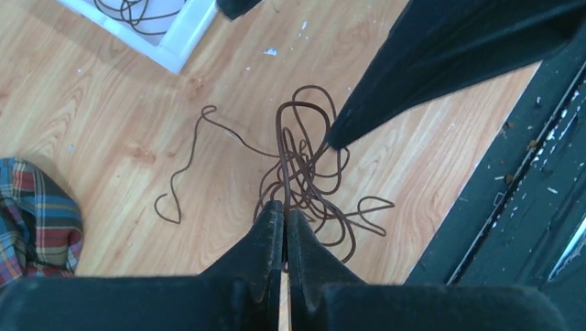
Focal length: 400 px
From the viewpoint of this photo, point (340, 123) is 12.2 cm away.
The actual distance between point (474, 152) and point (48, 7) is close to 46.8 cm.
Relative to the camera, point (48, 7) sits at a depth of 42.4 cm.
